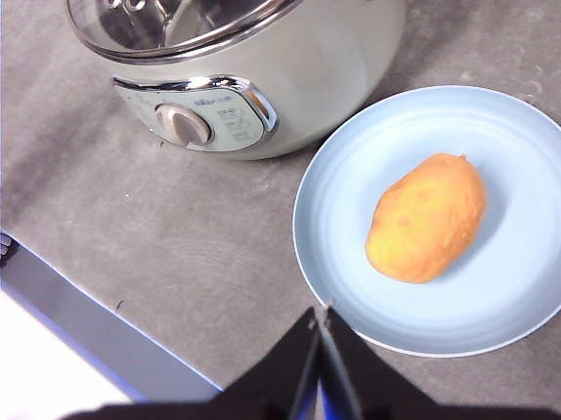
The potato measures 61 mm across.
The length of the potato is about 91 mm.
Measured in 3D, the distance from the potato seen at column 428, row 216 to the plate seen at column 527, row 283 is 83 mm.
